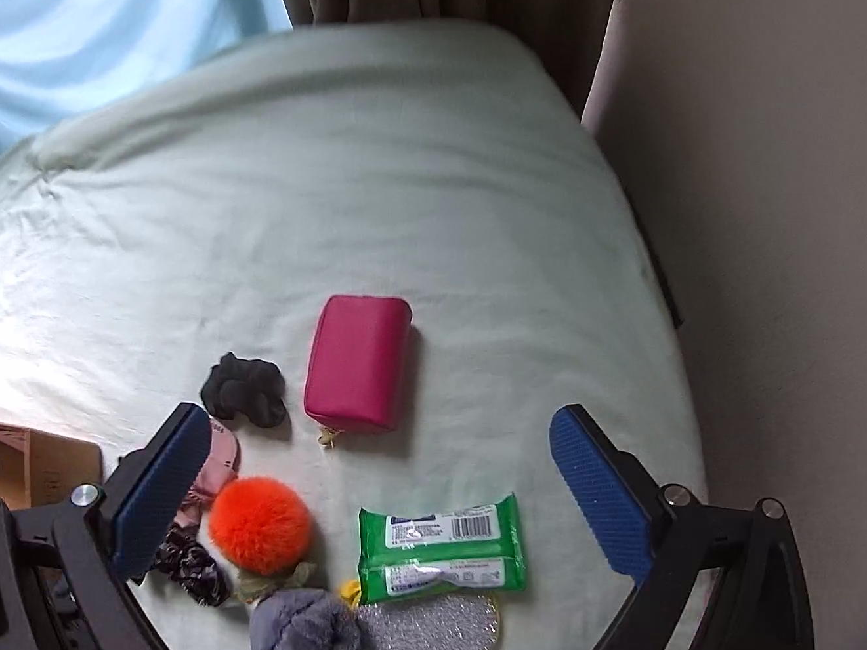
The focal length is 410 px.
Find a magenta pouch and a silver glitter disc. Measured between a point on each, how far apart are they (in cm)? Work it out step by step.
Magenta pouch: at (361, 361), depth ≈ 26.6 cm
Silver glitter disc: at (430, 633), depth ≈ 20.9 cm
Gap across the image ≈ 20.2 cm
Depth gap = 26.6 - 20.9 = 5.7 cm
Straight-line distance = sqrt(gap across the image^2 + depth gap^2) = sqrt(20.2^2 + 5.7^2) = 21.0 cm
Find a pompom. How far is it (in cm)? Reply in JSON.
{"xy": [259, 525], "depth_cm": 22.1}
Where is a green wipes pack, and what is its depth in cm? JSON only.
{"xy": [443, 548], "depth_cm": 21.6}
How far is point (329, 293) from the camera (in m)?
0.343
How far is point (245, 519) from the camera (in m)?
0.223
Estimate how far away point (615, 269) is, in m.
0.323
